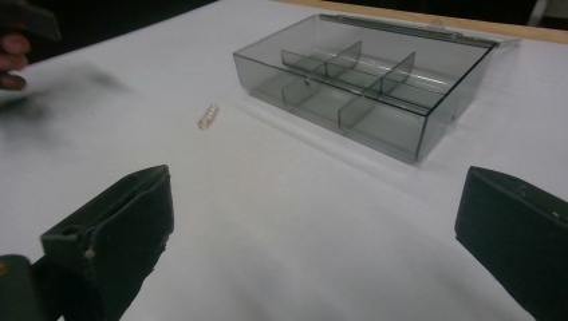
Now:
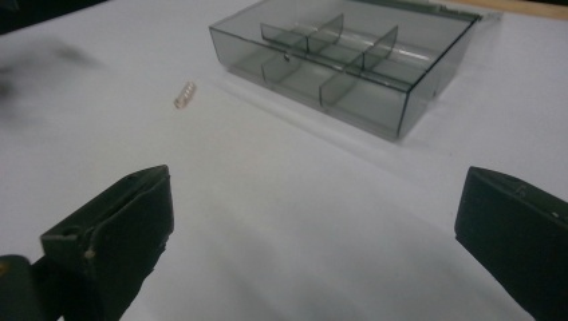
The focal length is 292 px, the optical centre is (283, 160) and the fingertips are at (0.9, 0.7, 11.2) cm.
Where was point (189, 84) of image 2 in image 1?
[212, 106]
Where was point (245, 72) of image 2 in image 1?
[266, 96]
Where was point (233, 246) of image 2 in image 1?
[242, 260]
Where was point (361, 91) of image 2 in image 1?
[379, 114]
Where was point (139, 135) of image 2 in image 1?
[162, 154]
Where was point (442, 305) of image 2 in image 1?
out of view
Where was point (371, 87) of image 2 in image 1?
[389, 111]
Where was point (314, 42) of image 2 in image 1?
[332, 67]
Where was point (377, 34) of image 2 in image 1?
[394, 60]
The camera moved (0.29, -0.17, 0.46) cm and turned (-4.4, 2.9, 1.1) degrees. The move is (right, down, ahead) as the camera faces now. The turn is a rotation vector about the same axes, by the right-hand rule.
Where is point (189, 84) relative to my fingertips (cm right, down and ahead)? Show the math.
In image 1: (212, 106)
Lens distortion: small
Without the rotation = (212, 106) rotated by (4.4, -2.9, -1.1) degrees = (193, 83)
Parallax in x = 193 - 189 = 4 px, too small to triangulate
Depth by eye ≈ 27.8 cm
Right of the camera = (x - centre x) × depth / focal length = (189 - 283) × 27.8 / 292 = -8.9 cm
Down from the camera = (y - centre y) × depth / focal length = (84 - 160) × 27.8 / 292 = -7.2 cm
Offset = (right, down, depth) - fingertips = (-8.9, -7.2, 27.8) - (0.9, 0.7, 11.2) = (-9.8, -7.9, 16.6) cm
Is that point where the fingertips would close? no
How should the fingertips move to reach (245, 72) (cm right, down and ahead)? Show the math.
In image 1: (266, 96)
Lens distortion: small
Without the rotation = (266, 96) rotated by (4.4, -2.9, -1.1) degrees = (249, 72)
Parallax in x = 249 - 245 = 4 px, too small to triangulate
Depth by eye ≈ 26.6 cm
Right of the camera = (x - centre x) × depth / focal length = (245 - 283) × 26.6 / 292 = -3.5 cm
Down from the camera = (y - centre y) × depth / focal length = (72 - 160) × 26.6 / 292 = -8.0 cm
Offset = (right, down, depth) - fingertips = (-3.5, -8.0, 26.6) - (0.9, 0.7, 11.2) = (-4.4, -8.7, 15.4) cm
Is that point where the fingertips would close? no
